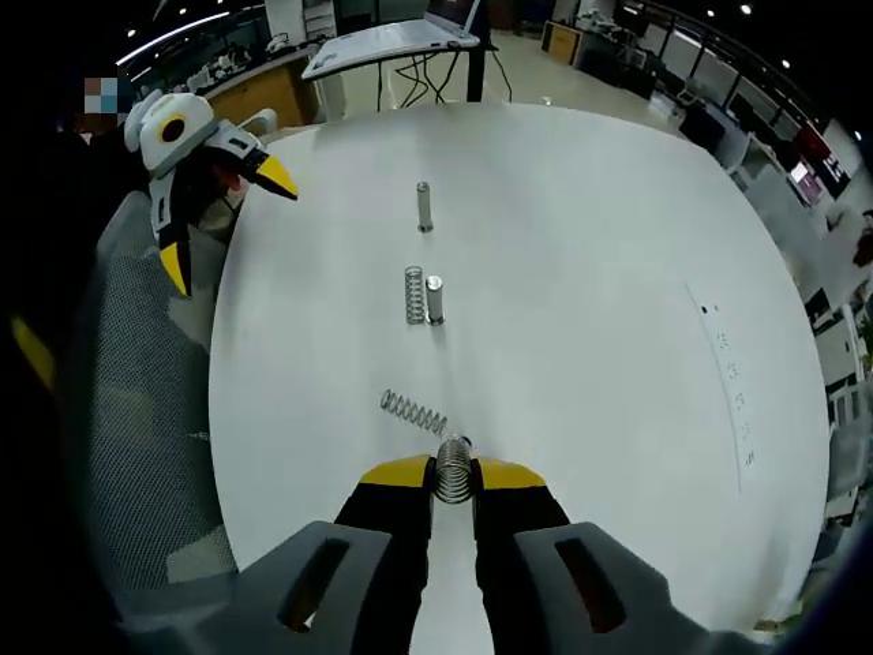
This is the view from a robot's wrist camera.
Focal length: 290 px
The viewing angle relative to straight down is 23 degrees.
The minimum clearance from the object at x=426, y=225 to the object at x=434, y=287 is 0.093 m.
